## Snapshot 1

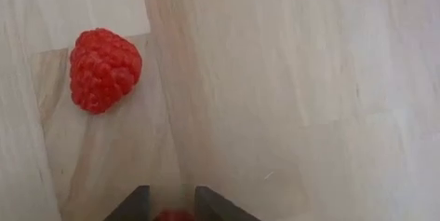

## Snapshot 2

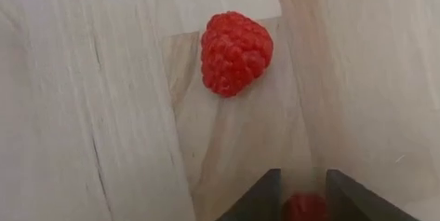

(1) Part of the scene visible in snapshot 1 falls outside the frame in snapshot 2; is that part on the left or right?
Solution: right
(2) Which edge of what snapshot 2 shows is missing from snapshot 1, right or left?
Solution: left
